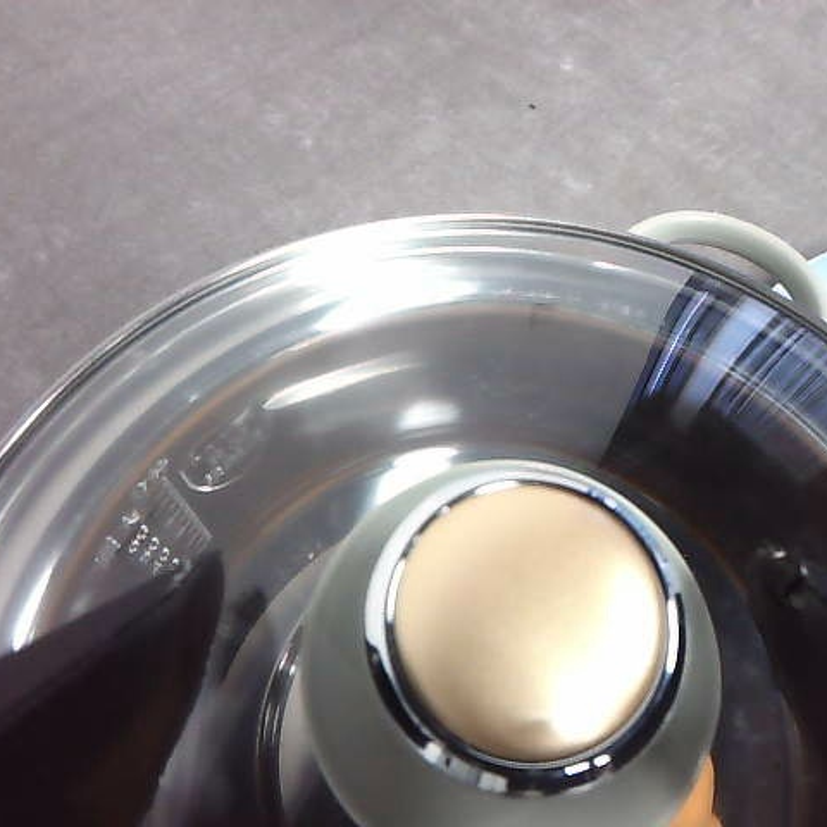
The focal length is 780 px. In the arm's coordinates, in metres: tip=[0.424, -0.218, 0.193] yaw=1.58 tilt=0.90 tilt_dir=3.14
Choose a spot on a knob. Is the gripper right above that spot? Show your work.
Knob: pixel (529, 631)
Where the gripper would land: (489, 572)
Offset right in the picture ≈ 0.006 m
Offset up in the picture ≈ -0.015 m
Picture right, in the arm's axes = (cos(yaw), sin(yaw)) = (cos(1.58), sin(1.58)) = (-0.009, 1.000)
Picture up, in the arm's axes = (-sin(yaw), cos(yaw)) = (-1.000, -0.009)
Move = offset right * picture right + offset up * picture up = 0.006 * (-0.009, 1.000) + (-0.015) * (-1.000, -0.009) = (0.015, 0.006) m
Goal = tip + move = (0.424, -0.218) + (0.015, 0.006) = (0.439, -0.212) m
Distance to move = sqrt(0.015^2 + 0.006^2) = 0.016 m
Lined up (within 0.02 m)? 0.016 < 0.02, so yes
